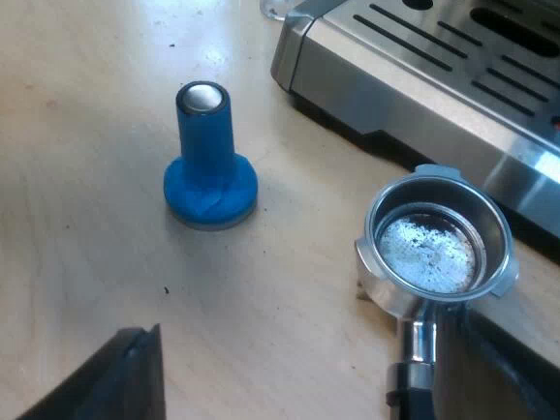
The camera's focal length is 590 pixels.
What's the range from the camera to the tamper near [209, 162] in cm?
about 28.9 centimeters
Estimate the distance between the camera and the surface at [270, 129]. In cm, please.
about 36.3 centimeters
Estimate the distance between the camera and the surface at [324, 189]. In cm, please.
about 33.5 centimeters
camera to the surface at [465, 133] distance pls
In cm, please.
about 29.7 centimeters
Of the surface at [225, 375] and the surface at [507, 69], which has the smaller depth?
the surface at [225, 375]
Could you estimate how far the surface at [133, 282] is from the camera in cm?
about 29.2 centimeters
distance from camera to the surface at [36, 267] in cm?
about 29.4 centimeters
